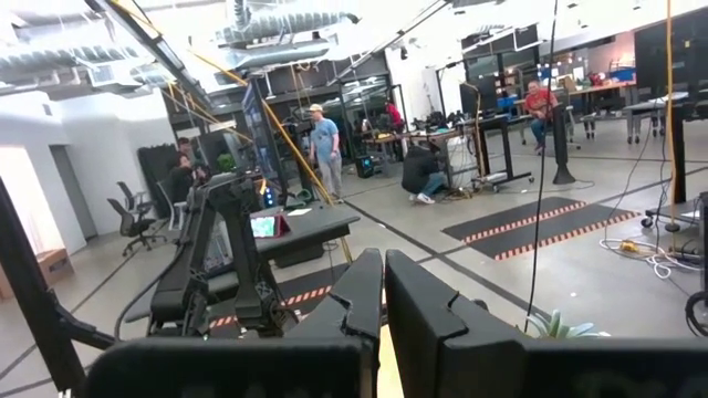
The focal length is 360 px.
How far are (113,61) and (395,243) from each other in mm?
3786

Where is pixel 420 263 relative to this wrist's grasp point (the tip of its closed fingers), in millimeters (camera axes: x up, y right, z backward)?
(-513, 592, -2947)

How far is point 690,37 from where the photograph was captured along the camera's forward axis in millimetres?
2500

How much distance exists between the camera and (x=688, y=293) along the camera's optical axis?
6.651 ft

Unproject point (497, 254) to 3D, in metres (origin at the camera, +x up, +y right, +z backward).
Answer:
(-0.434, 1.197, -2.901)

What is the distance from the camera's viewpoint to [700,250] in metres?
2.307

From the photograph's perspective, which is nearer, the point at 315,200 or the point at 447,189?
the point at 315,200

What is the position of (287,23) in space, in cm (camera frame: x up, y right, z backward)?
(224.6, -80.0, -448.2)

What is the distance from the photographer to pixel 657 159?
14.717 ft

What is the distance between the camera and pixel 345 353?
0.112 feet

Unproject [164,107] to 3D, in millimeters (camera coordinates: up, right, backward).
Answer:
(1400, -2776, -5289)

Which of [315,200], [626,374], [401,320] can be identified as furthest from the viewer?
[315,200]

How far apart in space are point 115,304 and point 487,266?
3472 millimetres

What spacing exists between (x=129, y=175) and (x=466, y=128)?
4.938 meters

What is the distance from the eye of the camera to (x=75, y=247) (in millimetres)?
5120

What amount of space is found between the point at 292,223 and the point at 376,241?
8.158ft

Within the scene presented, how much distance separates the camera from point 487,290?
7.978 ft

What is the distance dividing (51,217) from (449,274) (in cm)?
526.4

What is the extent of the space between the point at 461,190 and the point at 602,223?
174.9 cm

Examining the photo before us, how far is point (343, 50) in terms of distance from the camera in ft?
18.889

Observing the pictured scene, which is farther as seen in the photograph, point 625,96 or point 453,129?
point 625,96

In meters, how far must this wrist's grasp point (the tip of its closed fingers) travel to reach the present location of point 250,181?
0.648

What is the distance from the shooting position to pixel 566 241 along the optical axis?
2950 mm

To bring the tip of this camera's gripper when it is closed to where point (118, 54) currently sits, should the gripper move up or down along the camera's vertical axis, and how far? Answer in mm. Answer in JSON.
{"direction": "up", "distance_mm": 1662}

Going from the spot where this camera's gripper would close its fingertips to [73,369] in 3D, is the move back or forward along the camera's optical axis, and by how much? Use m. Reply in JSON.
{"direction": "forward", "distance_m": 0.539}

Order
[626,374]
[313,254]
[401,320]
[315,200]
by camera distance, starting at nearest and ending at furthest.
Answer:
[626,374], [401,320], [315,200], [313,254]

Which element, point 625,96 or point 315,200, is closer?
point 315,200
